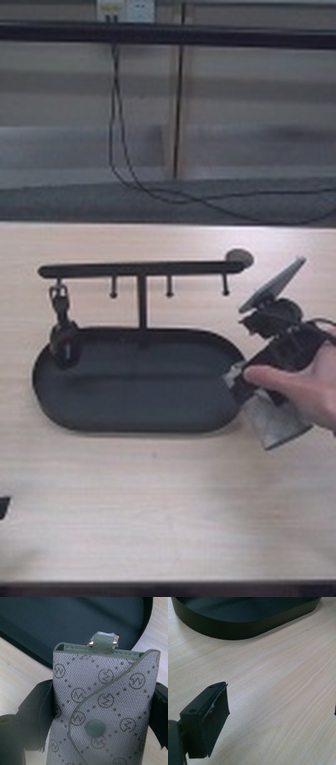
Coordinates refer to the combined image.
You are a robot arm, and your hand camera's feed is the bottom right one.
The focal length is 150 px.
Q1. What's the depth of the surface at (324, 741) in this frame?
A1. The surface at (324, 741) sits about 15.6cm away.

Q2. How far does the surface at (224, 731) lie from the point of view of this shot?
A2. The depth is 14.7cm.

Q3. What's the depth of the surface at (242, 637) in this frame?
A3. About 21.1cm from the camera.

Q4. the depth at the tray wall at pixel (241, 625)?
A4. Around 19.3cm.

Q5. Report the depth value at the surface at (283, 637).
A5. Approximately 23.4cm.

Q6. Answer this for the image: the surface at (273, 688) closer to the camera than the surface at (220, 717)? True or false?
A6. False.

